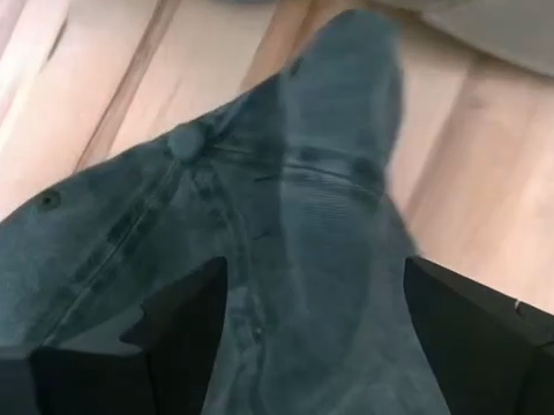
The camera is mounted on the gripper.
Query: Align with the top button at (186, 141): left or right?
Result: Compared with the jaws, the top button at (186, 141) is off to the left.
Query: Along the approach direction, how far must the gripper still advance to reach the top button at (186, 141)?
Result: To be level with the top button at (186, 141), the gripper must still advance 6.7 centimetres.
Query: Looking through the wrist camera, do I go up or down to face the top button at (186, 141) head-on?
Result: Aiming the end effector at the top button at (186, 141) requires, in the camera image, a move up.
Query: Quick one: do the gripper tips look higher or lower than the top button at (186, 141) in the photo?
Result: The gripper tips are lower in the photo.
